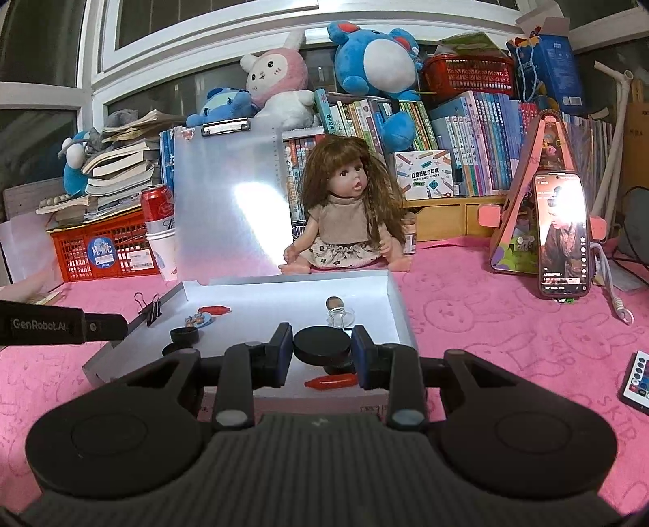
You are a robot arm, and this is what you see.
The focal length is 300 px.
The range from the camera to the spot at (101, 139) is 586 mm.
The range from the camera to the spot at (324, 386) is 233 mm.
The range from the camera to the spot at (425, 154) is 554 mm.
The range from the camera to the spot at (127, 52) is 625 mm.
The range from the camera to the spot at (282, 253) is 538 mm.
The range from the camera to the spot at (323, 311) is 362 mm.
